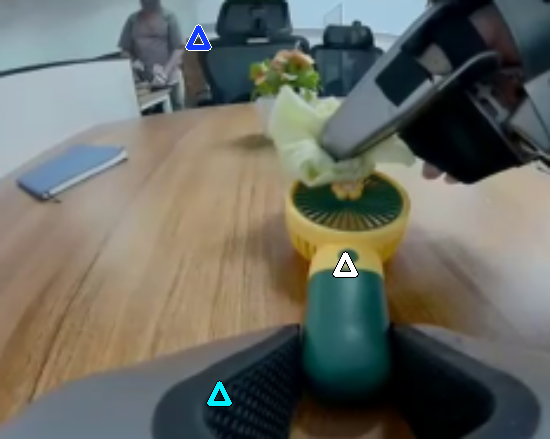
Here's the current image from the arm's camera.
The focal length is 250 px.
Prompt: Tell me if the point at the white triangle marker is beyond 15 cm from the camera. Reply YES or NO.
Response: NO.

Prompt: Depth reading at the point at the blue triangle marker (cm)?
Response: 381.2 cm.

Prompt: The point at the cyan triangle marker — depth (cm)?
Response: 6.0 cm.

